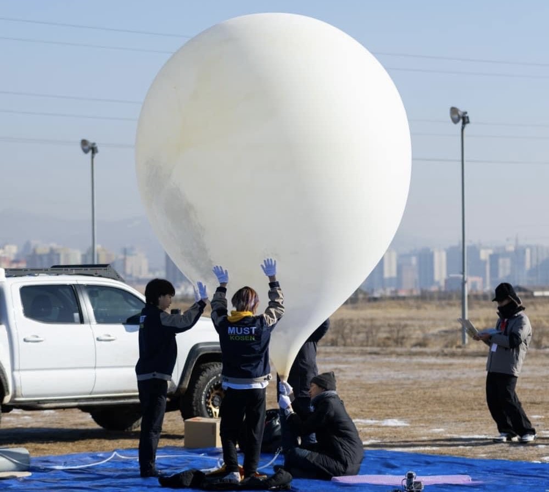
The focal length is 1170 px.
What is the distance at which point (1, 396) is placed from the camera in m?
13.5

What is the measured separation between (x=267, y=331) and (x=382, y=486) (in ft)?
5.94

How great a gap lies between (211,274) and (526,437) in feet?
17.0

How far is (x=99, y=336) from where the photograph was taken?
14.2 meters

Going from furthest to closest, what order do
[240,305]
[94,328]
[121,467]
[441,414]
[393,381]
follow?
[393,381] → [441,414] → [94,328] → [121,467] → [240,305]

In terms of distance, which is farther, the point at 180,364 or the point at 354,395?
the point at 354,395

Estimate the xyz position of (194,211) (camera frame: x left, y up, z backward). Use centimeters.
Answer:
(68, 30, -988)

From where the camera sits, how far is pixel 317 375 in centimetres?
1101

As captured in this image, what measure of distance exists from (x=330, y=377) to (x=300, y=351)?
1.22m

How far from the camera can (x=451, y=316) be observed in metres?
69.8

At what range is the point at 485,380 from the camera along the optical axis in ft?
73.3

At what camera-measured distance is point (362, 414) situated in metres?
17.2

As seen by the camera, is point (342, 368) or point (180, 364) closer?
point (180, 364)

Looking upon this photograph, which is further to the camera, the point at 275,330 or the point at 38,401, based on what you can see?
the point at 38,401

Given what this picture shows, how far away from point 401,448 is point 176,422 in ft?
14.1

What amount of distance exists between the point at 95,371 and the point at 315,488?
14.9 ft

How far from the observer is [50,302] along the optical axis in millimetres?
14164

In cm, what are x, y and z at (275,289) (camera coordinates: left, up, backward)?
(-1, -37, -985)

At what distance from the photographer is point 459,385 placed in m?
21.4

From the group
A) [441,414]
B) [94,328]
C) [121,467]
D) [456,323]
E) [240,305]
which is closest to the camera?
[240,305]

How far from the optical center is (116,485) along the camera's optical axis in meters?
10.6

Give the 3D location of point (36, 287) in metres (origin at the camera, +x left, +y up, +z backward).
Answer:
(2.89, -0.50, -14.15)

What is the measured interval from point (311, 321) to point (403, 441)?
4.29m
